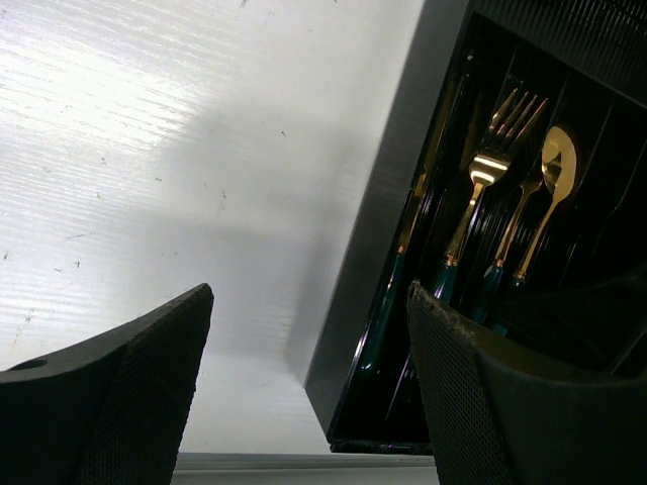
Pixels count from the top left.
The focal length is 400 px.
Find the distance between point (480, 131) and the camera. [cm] 24.1 centimeters
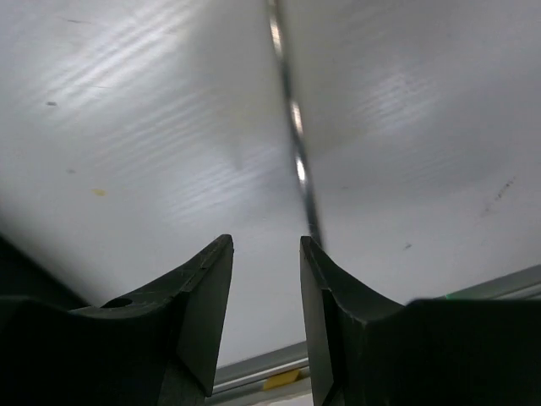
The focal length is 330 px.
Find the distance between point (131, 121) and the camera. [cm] 15.2 centimeters
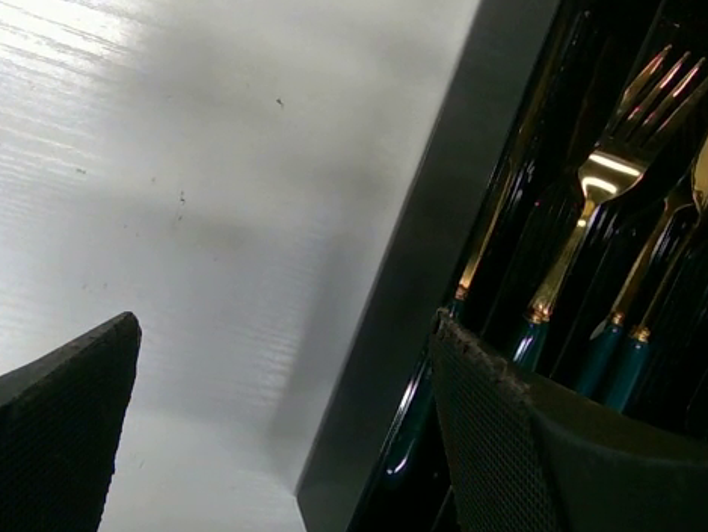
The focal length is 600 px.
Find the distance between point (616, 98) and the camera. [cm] 20.8 centimeters
